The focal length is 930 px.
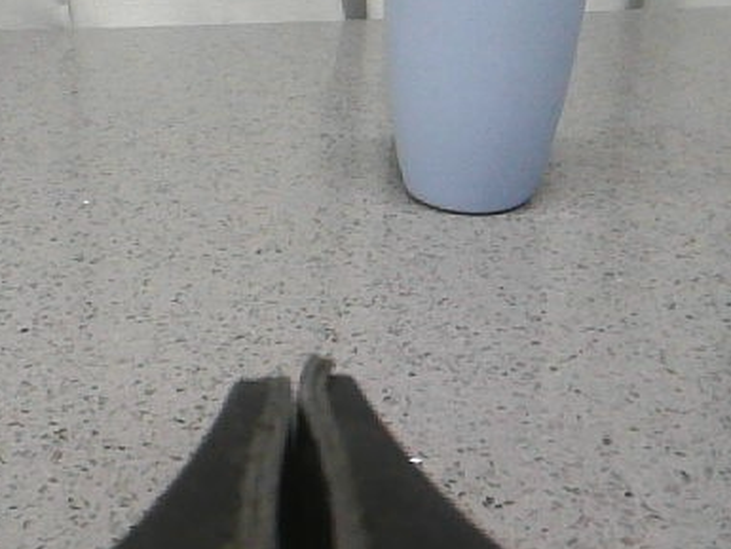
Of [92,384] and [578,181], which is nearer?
[92,384]

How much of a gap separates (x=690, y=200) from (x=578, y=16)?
0.314 feet

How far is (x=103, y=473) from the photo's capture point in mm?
229

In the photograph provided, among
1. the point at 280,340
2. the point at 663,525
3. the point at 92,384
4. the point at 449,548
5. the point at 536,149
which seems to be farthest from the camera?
the point at 536,149

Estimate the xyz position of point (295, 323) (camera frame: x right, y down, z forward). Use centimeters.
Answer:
(-2.2, 1.6, 29.4)

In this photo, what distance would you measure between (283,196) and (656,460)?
0.193 m

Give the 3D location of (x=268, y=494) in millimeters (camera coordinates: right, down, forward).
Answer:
(-9, 21, 90)

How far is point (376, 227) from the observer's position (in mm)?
359

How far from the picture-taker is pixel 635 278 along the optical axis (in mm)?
327

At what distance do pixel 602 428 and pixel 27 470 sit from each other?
0.484 ft

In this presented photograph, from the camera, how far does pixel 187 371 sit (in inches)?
10.58

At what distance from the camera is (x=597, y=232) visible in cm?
35.8

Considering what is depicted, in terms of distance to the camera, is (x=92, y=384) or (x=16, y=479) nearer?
(x=16, y=479)

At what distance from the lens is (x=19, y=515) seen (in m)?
0.215

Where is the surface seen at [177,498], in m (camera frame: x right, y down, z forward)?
(-0.018, 0.021, 0.087)

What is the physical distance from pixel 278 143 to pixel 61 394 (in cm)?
21.0

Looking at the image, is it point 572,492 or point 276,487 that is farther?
point 572,492

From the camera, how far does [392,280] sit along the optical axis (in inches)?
12.63

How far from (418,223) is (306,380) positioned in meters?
0.246

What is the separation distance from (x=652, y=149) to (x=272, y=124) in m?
0.181

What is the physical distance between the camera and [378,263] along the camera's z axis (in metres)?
0.332

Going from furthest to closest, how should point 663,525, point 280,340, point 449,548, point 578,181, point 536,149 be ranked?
point 578,181 > point 536,149 > point 280,340 > point 663,525 > point 449,548

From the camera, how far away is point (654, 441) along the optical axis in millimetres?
248
